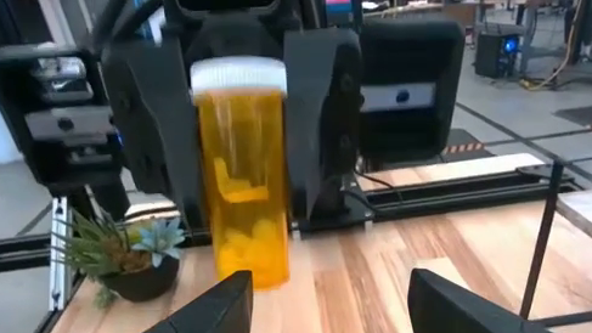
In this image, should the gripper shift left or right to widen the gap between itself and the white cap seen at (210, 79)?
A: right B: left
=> A
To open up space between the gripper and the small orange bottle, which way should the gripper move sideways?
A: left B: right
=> B
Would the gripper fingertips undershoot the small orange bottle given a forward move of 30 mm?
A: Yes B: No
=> B
